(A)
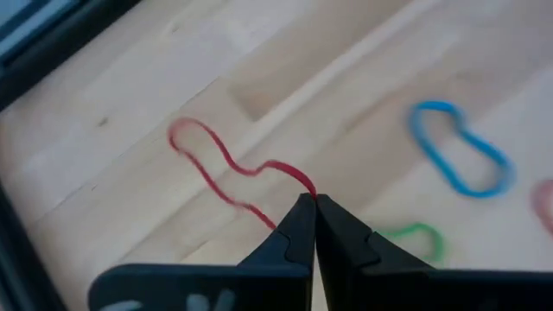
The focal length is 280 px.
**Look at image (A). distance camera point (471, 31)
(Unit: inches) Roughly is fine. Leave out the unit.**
8

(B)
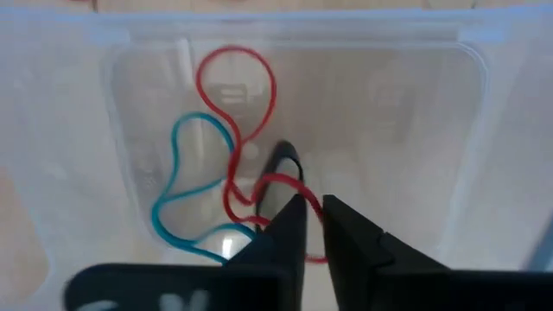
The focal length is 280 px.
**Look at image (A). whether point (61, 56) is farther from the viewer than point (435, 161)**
Yes.

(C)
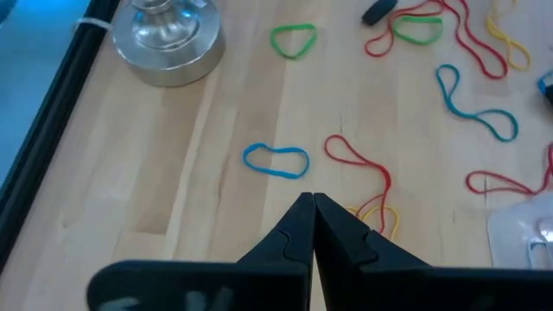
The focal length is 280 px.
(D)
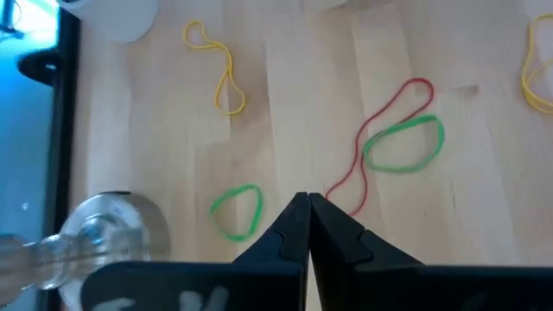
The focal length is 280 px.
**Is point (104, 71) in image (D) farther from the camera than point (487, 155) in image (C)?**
Yes.

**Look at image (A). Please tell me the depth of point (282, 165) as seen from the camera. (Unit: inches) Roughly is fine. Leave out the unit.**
8

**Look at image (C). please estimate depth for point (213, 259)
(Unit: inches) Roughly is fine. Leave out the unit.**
11

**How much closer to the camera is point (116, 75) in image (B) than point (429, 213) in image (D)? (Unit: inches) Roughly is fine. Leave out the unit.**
4

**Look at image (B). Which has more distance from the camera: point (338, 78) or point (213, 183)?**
point (213, 183)

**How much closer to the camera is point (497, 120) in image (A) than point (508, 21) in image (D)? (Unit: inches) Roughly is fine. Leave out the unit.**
2

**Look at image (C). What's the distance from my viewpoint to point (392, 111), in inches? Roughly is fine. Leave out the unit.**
13

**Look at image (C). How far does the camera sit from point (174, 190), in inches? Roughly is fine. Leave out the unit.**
12

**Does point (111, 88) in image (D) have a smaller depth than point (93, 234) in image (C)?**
No.

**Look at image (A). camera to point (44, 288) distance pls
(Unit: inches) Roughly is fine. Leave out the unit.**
8

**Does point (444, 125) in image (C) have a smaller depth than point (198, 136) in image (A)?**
No.

